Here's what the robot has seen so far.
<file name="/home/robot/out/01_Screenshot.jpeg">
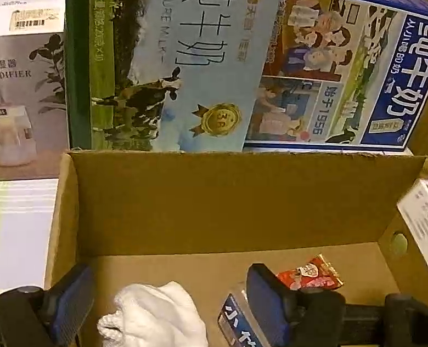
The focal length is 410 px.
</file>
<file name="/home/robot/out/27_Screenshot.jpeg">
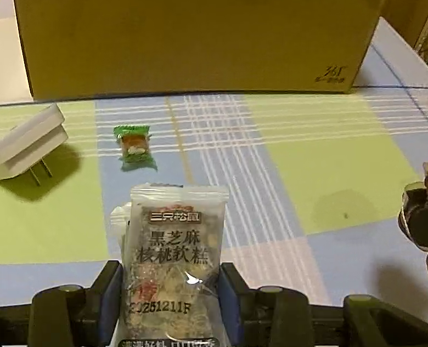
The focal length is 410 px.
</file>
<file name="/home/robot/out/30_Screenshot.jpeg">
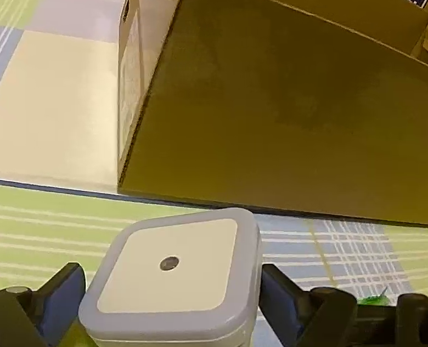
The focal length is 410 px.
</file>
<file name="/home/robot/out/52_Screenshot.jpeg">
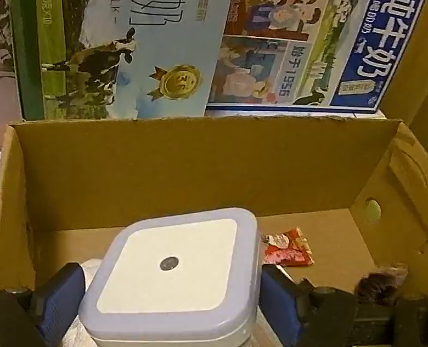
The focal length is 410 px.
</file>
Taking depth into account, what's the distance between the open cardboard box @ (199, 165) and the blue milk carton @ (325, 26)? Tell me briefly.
~26.4cm
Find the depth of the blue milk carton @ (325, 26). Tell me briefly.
About 46.4cm.
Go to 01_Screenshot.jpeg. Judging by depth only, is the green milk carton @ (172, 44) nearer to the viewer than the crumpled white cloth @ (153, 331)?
nope
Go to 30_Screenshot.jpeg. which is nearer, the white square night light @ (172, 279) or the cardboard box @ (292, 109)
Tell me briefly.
The white square night light is nearer the lens.
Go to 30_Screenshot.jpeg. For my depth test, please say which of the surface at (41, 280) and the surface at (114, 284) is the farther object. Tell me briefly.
the surface at (41, 280)
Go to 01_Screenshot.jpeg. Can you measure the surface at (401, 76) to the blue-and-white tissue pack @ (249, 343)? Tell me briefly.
Somewhere around 40.8cm.
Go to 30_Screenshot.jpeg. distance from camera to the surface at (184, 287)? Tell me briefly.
Roughly 13.0cm from the viewpoint.
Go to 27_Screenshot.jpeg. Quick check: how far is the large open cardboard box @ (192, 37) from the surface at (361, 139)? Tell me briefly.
Estimated: 19.5cm.
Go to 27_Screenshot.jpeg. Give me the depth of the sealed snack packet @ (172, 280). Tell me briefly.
The depth is 14.2cm.
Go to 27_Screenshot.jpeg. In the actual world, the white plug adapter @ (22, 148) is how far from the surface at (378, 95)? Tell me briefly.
Roughly 38.9cm in a straight line.
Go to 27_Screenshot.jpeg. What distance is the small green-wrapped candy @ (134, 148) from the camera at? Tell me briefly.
The depth is 32.4cm.
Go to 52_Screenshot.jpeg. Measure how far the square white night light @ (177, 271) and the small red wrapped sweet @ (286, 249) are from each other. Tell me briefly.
I'd say 25.4cm.
